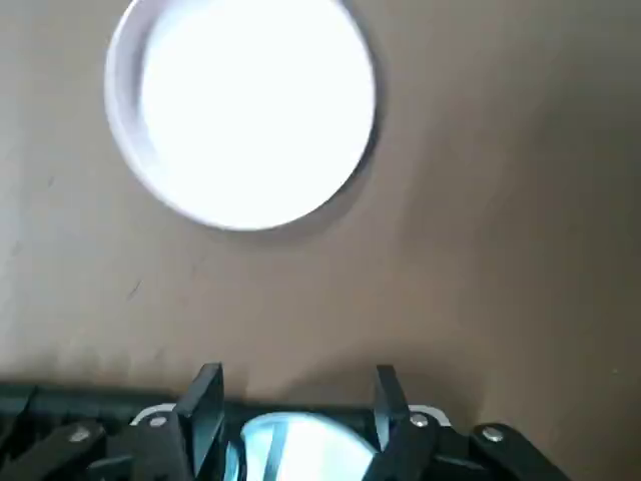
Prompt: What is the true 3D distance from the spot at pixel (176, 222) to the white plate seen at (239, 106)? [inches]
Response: 4.0 in.

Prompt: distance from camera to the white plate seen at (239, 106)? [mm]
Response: 290 mm.

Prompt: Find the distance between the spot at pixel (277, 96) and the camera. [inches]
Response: 11.5 in.

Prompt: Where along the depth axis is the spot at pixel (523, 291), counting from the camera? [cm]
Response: 38.9 cm.

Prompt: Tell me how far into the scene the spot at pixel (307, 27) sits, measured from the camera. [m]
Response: 0.284 m.

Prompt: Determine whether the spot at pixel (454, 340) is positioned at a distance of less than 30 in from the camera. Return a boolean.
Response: True

